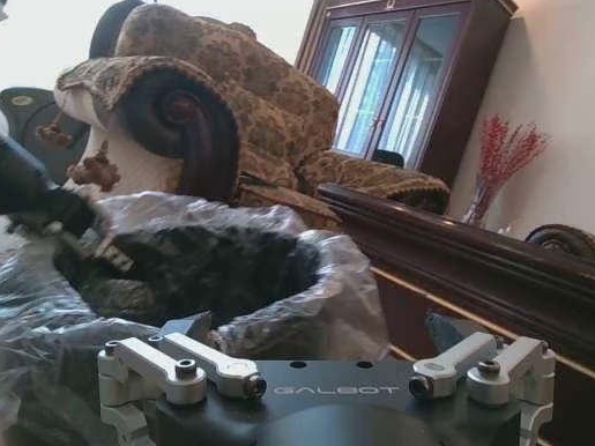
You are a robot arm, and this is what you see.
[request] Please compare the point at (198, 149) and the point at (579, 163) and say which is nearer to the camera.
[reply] Between the point at (198, 149) and the point at (579, 163), the one that comes first in depth is the point at (198, 149).
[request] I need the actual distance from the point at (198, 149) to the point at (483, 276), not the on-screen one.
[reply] The vector from the point at (198, 149) to the point at (483, 276) has a length of 0.73 m.
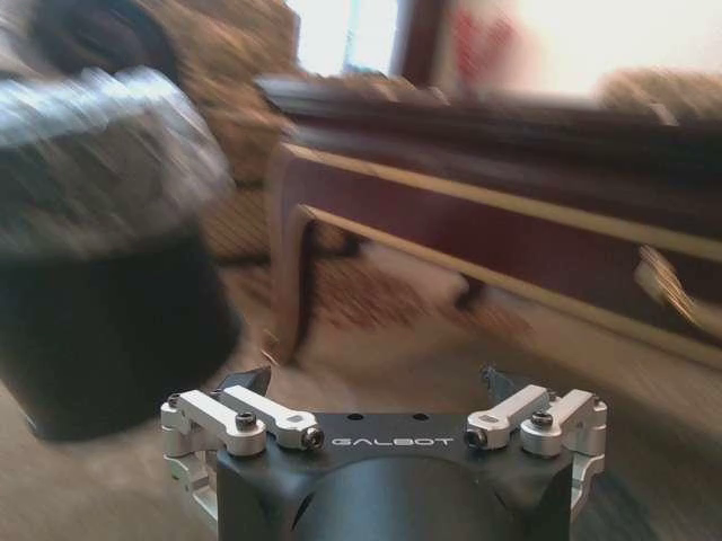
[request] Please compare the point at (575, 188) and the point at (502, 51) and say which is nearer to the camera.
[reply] Between the point at (575, 188) and the point at (502, 51), the one that comes first in depth is the point at (575, 188).
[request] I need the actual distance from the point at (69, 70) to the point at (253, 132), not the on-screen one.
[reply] The vector from the point at (69, 70) to the point at (253, 132) has a length of 0.41 m.
